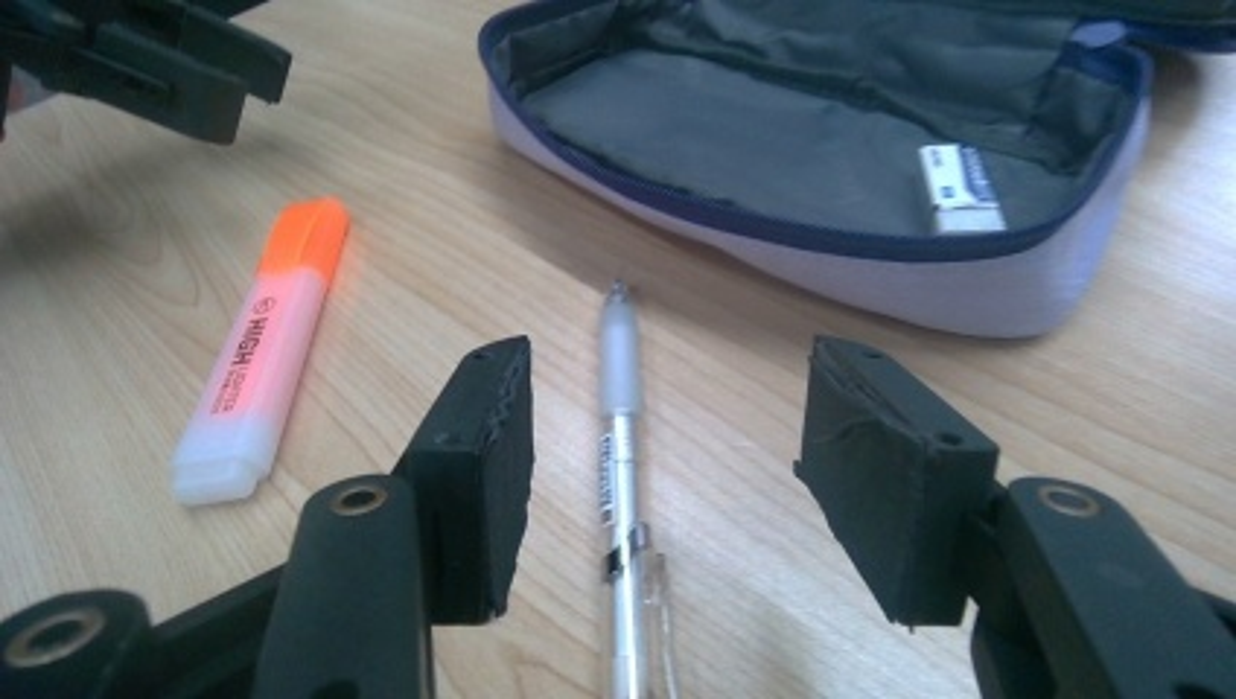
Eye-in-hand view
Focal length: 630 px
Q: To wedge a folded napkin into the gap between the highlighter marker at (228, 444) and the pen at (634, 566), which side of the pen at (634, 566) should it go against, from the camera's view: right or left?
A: left
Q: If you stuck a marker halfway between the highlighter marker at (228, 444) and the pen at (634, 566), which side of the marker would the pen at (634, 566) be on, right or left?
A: right
